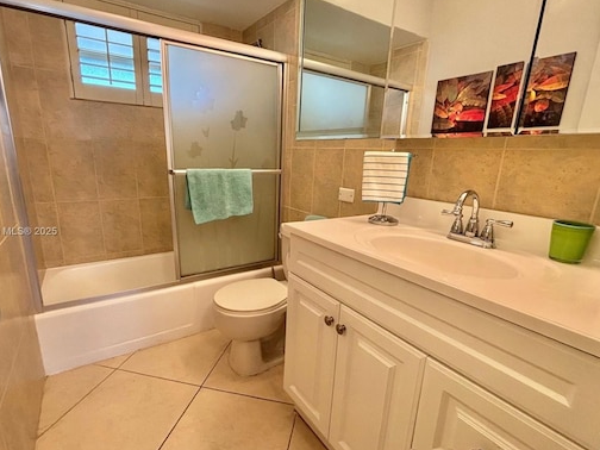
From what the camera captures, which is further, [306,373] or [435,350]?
[306,373]

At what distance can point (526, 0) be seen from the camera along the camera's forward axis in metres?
1.07

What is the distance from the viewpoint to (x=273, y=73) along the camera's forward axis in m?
2.07

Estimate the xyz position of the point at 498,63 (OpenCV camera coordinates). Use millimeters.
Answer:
(693, -566, 1136)

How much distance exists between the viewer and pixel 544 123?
1.01 m

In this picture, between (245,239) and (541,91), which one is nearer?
(541,91)

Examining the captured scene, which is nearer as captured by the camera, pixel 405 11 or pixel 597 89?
pixel 597 89

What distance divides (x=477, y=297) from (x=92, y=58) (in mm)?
2609

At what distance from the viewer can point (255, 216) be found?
2226 mm

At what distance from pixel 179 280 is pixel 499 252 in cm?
169

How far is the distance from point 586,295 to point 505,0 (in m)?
1.03

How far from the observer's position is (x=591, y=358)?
533 mm

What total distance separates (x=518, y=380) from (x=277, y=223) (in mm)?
1818

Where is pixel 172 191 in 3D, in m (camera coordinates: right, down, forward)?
(-0.76, -0.20, 1.79)

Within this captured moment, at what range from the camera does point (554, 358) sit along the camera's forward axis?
572 mm

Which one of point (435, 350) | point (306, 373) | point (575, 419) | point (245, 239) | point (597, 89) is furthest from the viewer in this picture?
point (245, 239)

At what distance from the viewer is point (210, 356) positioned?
1760 mm

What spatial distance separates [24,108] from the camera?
1.91 metres

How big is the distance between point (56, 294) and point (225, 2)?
7.08ft

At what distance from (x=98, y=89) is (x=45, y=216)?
3.12 feet

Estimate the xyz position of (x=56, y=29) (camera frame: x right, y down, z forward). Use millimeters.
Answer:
(-1554, -1242, 1910)

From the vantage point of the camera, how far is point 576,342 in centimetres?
54

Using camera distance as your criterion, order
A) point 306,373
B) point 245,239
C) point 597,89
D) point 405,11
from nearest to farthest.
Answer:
point 597,89 → point 306,373 → point 405,11 → point 245,239
